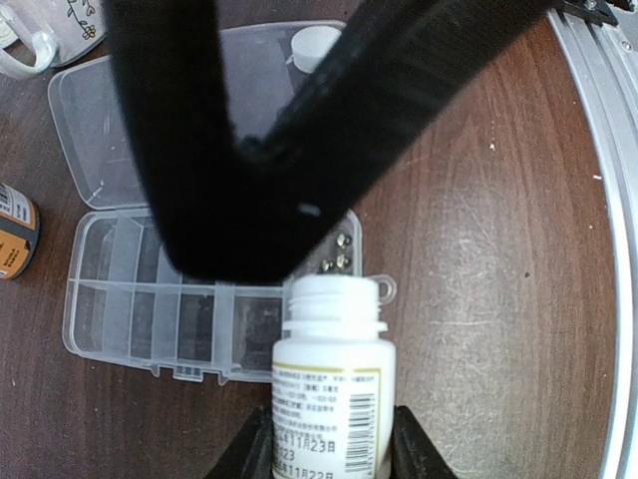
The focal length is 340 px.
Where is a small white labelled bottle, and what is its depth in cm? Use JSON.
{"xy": [333, 368], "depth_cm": 7.3}
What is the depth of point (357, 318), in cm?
8.1
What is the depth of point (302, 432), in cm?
7.0
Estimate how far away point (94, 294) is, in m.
0.134
